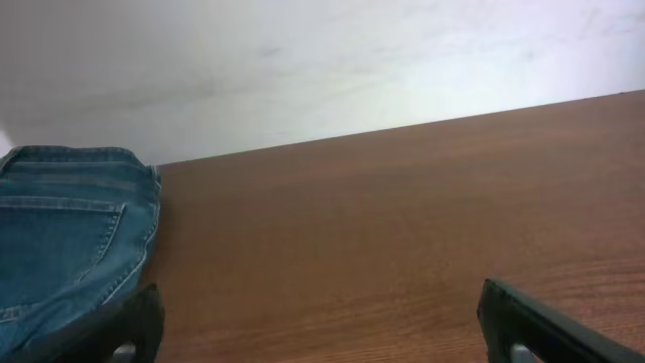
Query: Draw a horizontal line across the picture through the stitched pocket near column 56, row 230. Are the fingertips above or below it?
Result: In the picture, the fingertips are below the stitched pocket near column 56, row 230.
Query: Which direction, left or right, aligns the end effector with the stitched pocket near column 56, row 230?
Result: I'd say left.
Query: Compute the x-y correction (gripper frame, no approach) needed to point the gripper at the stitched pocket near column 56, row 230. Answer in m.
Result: It's 0.299 m left and 0.136 m down in the gripper's frame.
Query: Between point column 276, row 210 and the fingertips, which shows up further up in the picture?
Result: In the picture, point column 276, row 210 appears further up.
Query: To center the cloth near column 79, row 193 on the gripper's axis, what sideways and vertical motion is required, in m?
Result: The alignment correction needed for the cloth near column 79, row 193 in the gripper's frame is 0.299 m left and 0.114 m down.
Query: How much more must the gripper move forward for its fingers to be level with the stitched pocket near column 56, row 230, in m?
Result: 0.231 m ahead.
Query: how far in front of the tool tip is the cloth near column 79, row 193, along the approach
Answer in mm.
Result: Roughly 278 mm.
